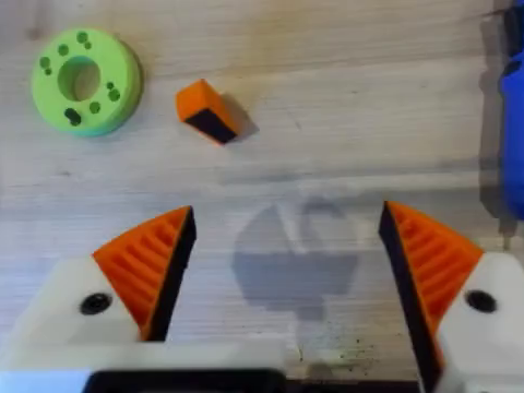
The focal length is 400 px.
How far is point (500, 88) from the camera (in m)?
0.302
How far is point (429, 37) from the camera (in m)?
0.311
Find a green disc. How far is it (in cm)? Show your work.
Location: (84, 49)
Opposite edges: (37, 59), (134, 107)
Span in pixels = √((134 − 37)² + (107 − 59)²) = 108 px
True span ≈ 9.2 cm
Distance from the camera = focal length × true span / span in pixels = 400 × 9.2 / 108 = 34.1 cm
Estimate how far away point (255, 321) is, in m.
0.317
